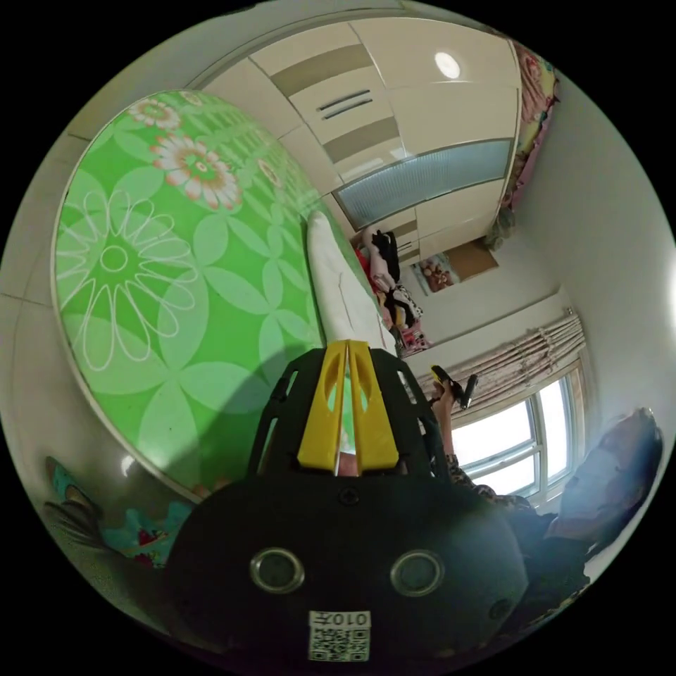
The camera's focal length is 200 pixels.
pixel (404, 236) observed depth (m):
1.8
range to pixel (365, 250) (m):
1.5
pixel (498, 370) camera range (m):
1.9
